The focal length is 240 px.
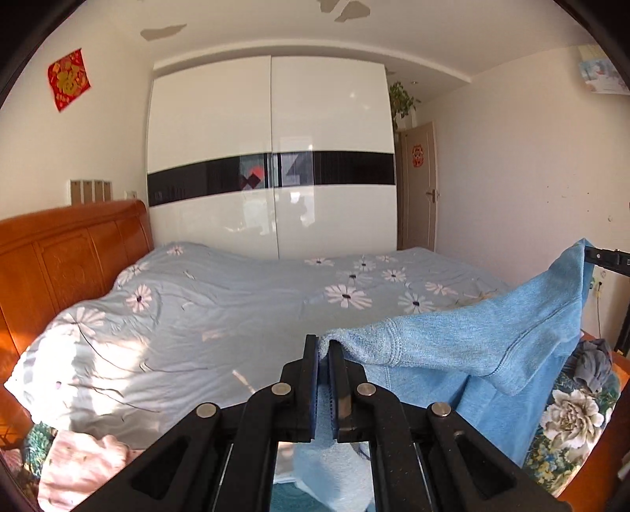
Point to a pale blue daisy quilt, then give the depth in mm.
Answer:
(244, 315), 935 mm

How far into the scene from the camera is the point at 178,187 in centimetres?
158.0

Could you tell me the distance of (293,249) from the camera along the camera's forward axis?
191.8cm

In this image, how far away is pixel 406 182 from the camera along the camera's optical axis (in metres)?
3.314

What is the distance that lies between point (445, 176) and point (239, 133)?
94.25 inches

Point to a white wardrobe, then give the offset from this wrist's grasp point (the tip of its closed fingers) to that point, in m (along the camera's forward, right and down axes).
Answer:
(272, 158), offset (1.540, -0.356, -0.949)

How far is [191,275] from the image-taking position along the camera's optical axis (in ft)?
3.602

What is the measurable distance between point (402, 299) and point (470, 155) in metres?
2.219

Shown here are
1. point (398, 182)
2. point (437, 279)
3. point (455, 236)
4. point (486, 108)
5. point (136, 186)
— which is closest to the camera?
point (437, 279)

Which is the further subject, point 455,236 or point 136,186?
point 455,236

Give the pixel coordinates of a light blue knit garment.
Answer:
(473, 351)

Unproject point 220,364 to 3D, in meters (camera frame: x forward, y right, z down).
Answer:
(0.647, -0.293, 0.260)

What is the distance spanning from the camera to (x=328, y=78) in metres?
1.508

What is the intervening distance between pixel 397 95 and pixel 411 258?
1532 millimetres

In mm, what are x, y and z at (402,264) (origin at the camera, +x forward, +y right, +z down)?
(1458, 523, -85)

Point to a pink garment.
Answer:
[87, 465]

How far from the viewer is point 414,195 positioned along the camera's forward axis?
126.06 inches

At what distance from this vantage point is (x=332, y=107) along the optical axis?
161.2 centimetres

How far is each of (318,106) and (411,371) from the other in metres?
2.046

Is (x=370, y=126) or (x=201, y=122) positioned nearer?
(x=201, y=122)

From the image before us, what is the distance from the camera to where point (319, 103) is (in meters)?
1.583
